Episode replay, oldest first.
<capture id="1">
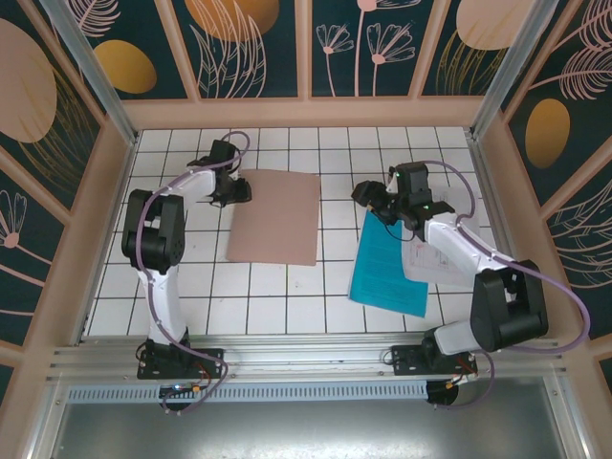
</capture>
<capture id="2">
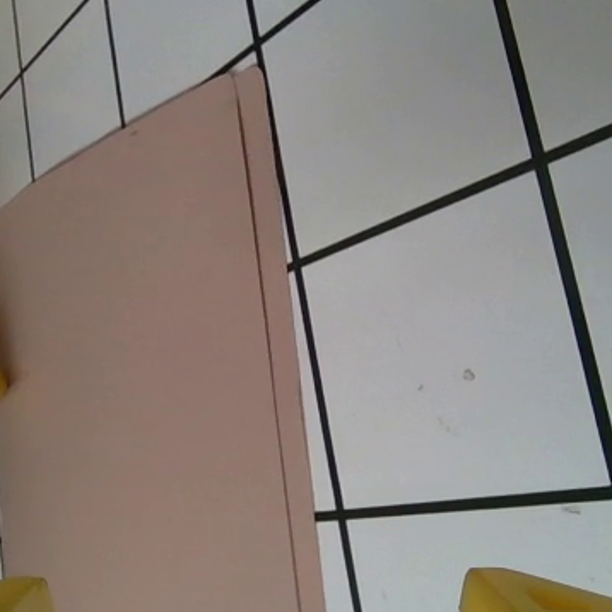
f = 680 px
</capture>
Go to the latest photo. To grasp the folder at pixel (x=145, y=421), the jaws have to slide left.
